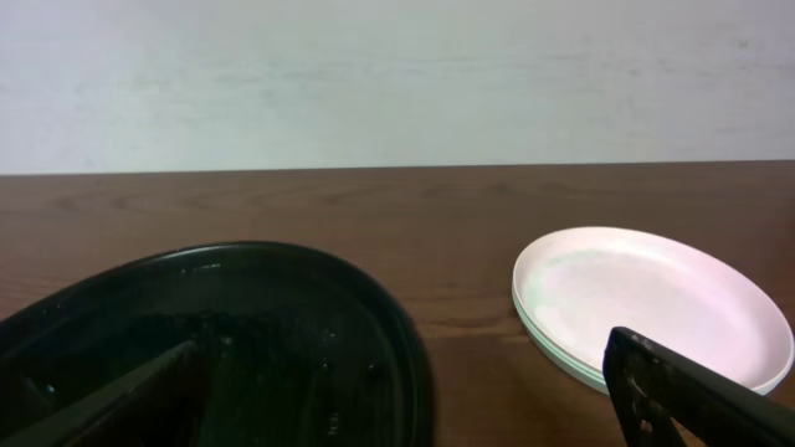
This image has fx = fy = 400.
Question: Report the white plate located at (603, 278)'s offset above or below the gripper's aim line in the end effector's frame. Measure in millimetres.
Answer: 124 millimetres down

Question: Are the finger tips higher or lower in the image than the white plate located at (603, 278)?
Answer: lower

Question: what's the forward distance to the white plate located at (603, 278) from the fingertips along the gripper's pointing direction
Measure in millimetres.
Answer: 235 millimetres

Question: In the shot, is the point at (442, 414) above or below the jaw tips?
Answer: below

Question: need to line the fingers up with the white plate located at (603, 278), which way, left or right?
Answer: right

